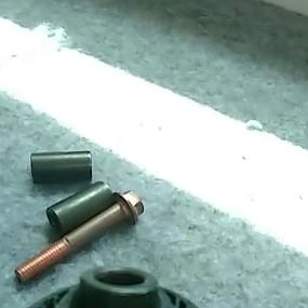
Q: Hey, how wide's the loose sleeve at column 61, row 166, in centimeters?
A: 1.8 cm
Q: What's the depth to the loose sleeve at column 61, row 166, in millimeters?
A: 276 mm
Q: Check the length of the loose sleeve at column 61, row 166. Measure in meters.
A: 0.034 m
